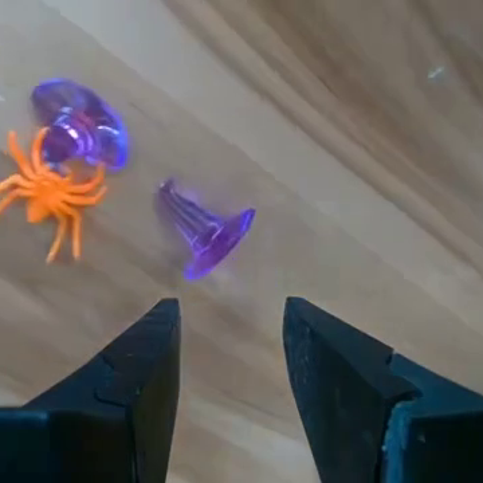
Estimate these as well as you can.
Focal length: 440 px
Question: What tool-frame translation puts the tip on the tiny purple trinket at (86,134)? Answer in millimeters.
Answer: left by 36 / up by 43 / forward by 8

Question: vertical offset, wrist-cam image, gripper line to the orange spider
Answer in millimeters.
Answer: up by 29

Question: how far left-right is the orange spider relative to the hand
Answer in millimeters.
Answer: left by 48

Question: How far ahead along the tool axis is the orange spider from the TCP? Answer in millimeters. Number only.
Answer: 11

